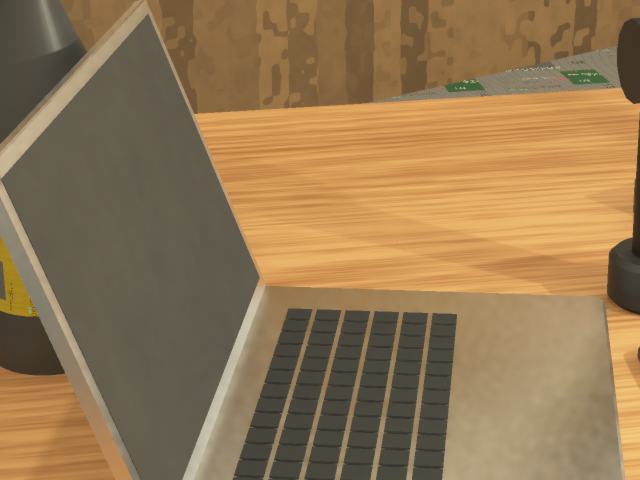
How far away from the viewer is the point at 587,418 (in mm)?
957

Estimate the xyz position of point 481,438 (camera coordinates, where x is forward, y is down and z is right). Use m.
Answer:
(0.936, 0.111, 0.090)

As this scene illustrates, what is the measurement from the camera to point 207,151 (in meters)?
1.113

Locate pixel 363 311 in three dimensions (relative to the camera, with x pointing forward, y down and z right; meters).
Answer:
(1.101, 0.047, 0.029)

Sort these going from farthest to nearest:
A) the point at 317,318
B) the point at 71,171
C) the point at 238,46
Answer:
the point at 238,46 > the point at 317,318 > the point at 71,171

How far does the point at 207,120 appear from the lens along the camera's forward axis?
1.551 meters

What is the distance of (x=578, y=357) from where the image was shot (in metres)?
1.033

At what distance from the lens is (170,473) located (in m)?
0.865

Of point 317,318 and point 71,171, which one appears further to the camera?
point 317,318

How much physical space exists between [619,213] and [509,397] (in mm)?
363

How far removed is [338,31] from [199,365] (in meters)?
2.766

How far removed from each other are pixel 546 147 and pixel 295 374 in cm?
52.1

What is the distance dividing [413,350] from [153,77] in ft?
0.771

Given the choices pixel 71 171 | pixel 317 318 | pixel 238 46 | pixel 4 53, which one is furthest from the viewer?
pixel 238 46

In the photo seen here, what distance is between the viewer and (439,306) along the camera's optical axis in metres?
1.110

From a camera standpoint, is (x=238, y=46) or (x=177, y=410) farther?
(x=238, y=46)

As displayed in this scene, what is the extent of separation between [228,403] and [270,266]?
0.802 ft

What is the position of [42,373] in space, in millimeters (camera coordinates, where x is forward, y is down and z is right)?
(1046, 83, -173)

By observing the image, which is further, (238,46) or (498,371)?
(238,46)

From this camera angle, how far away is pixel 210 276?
3.389 ft

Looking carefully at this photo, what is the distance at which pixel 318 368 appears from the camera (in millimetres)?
1021

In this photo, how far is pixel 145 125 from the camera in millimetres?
1003

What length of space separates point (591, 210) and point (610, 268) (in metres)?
0.184
